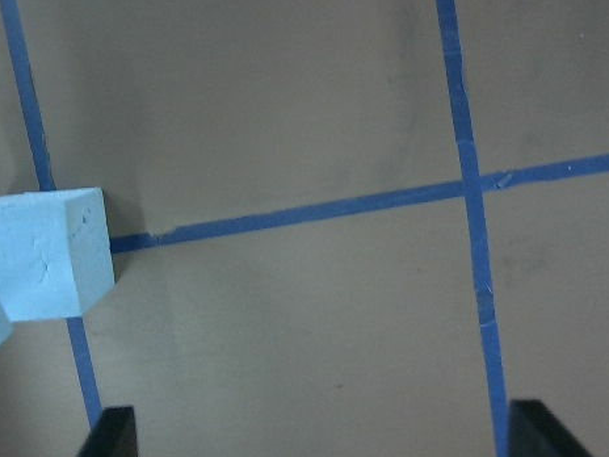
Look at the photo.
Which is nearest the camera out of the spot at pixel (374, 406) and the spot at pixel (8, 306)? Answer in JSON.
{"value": "spot at pixel (8, 306)"}
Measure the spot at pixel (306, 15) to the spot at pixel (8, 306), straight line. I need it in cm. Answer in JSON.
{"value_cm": 22.1}
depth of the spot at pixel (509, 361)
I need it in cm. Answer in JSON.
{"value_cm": 37.6}
